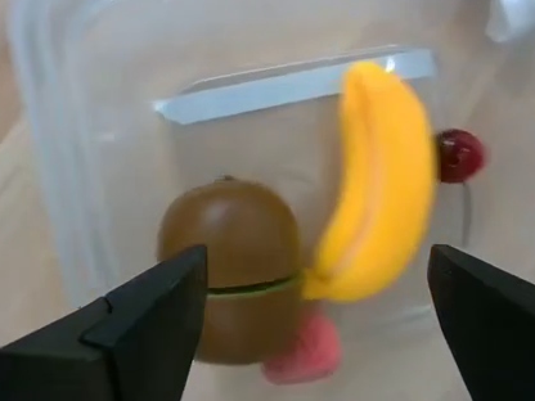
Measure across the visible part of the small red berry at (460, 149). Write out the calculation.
Physical size ≈ 2.2 cm
Edge pixels: (459, 130), (463, 182)
Apparent size = √((463 - 459)² + (182 - 130)²) = 52 px
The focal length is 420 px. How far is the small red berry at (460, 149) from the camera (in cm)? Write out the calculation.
Distance from the camera = focal length · physical size / apparent size = 420 · 2.2 / 52 = 17.8 cm
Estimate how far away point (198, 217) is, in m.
0.138
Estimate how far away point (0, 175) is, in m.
0.169
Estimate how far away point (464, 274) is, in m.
0.089
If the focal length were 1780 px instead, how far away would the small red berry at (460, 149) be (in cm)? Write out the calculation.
Distance from the camera = focal length · physical size / apparent size = 1780 · 2.2 / 52 = 75.3 cm
